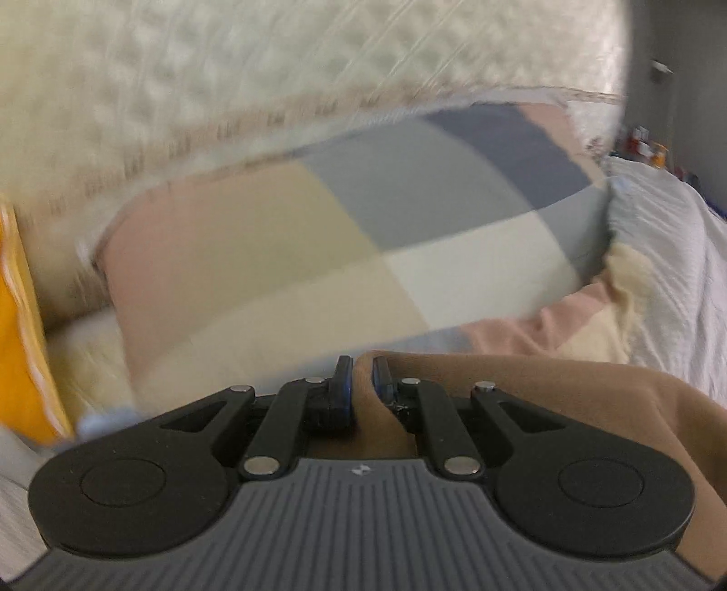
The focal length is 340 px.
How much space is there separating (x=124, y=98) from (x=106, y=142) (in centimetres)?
5.4

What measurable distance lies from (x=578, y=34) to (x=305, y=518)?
81.9cm

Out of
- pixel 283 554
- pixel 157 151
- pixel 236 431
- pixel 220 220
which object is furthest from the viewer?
pixel 157 151

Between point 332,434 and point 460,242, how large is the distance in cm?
21.9

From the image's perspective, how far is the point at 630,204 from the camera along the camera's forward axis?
325 mm

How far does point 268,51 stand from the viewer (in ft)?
1.022

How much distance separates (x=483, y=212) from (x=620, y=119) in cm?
85.0

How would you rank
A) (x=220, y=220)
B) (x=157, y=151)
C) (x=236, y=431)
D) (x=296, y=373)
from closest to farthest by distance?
1. (x=236, y=431)
2. (x=296, y=373)
3. (x=220, y=220)
4. (x=157, y=151)

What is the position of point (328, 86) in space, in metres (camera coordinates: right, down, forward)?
(-0.044, -0.242, 0.366)

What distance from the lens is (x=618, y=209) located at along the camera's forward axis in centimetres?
32.3

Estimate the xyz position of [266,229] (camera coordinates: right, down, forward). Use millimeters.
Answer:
(-80, -45, 271)

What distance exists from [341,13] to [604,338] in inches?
16.88

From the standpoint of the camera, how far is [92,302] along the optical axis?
1.131ft

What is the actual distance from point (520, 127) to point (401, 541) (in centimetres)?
50.0

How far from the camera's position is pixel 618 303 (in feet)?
0.718

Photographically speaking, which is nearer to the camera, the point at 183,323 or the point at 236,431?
the point at 236,431

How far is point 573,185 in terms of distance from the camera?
373 mm

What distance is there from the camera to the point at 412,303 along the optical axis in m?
0.231

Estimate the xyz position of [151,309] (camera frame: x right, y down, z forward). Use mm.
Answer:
(-165, 19, 229)

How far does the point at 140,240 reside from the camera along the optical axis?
0.866 feet

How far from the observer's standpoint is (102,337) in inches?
13.11

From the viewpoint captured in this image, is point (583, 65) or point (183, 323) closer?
point (183, 323)

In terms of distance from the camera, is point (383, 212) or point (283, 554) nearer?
point (283, 554)
